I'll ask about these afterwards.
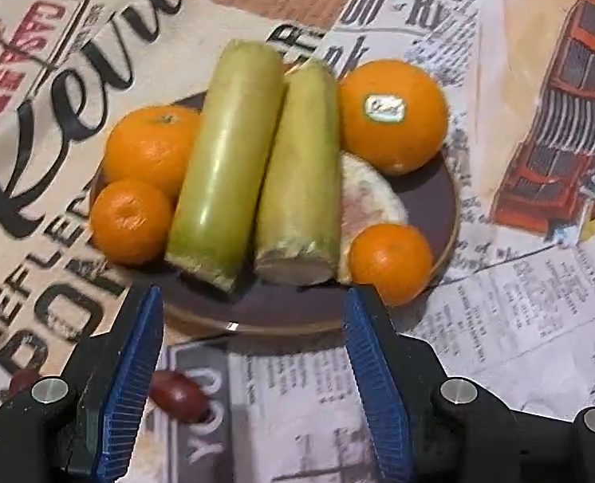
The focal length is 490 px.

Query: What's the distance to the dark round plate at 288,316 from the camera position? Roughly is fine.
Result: About 8 inches
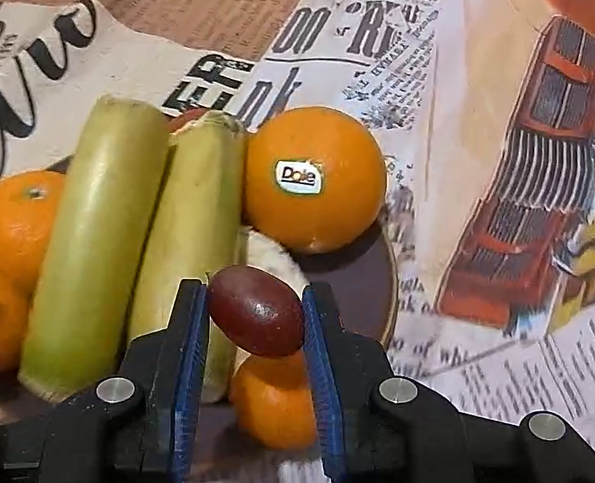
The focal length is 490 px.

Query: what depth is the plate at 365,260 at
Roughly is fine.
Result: About 9 inches
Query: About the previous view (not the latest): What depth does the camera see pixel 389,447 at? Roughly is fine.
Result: About 3 inches
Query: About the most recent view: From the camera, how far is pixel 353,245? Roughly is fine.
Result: About 9 inches
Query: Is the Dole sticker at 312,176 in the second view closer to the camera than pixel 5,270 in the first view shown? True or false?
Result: True
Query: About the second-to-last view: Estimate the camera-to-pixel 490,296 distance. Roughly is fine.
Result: About 9 inches
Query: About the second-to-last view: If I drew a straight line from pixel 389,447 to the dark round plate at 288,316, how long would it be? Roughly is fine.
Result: About 5 inches
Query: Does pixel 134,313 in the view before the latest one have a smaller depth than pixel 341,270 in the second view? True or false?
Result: True
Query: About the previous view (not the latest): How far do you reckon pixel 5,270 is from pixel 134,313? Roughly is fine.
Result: About 8 inches
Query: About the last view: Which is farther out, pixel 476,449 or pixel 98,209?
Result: Pixel 98,209
